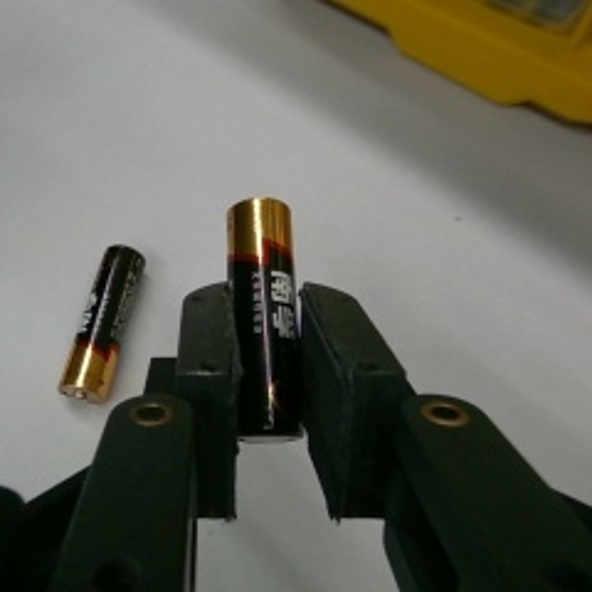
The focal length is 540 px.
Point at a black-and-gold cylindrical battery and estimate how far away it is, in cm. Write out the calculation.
Pixel: (94, 356)
Edge pixels: (81, 397), (130, 250)
Size in pixels = √((130 - 81)² + (397 - 250)²) = 155 px
Actual size ≈ 4.8 cm
Distance from the camera = focal length · actual size / size in pixels = 540 · 4.8 / 155 = 16.7 cm
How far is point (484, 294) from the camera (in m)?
0.17
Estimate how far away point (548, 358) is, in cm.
15.3
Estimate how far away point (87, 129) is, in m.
0.22
